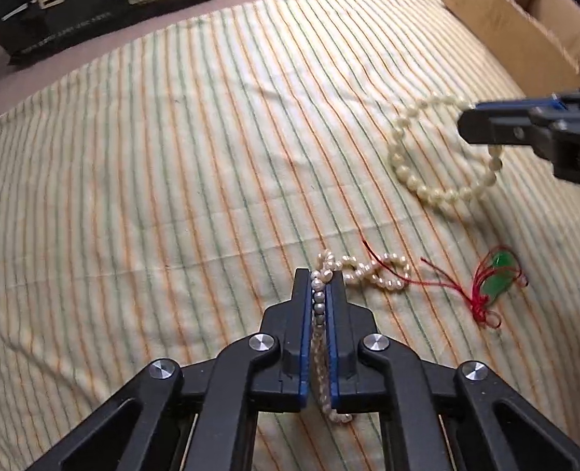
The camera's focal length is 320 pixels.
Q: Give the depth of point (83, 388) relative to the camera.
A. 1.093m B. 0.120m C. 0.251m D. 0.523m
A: B.
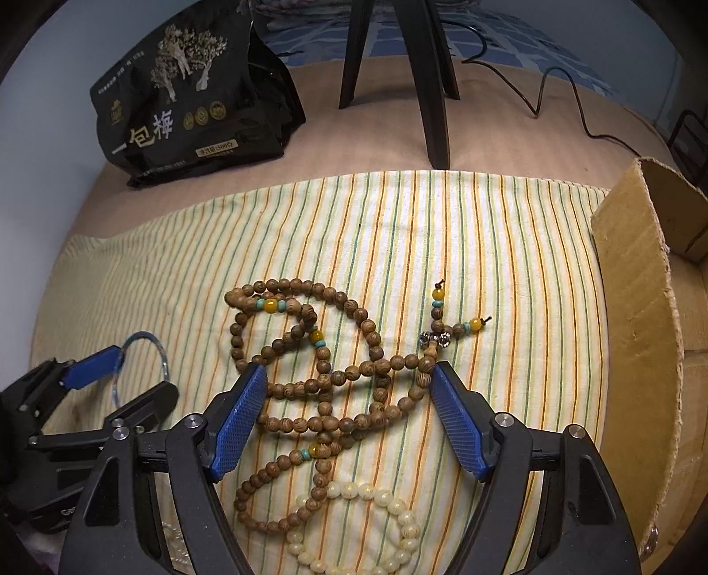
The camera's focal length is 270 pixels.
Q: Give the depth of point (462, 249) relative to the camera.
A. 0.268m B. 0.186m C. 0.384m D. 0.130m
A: D.
